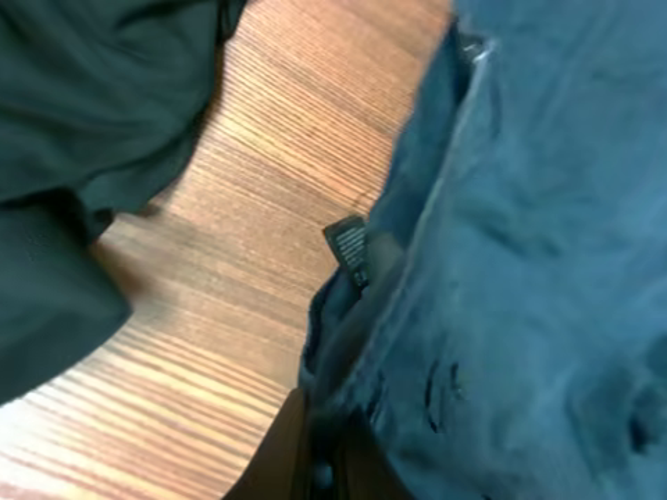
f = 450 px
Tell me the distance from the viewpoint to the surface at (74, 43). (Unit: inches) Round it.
About 8 inches.
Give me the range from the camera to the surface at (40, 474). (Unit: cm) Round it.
About 26 centimetres.
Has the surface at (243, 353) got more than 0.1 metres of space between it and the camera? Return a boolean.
True
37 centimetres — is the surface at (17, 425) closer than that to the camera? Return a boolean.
True
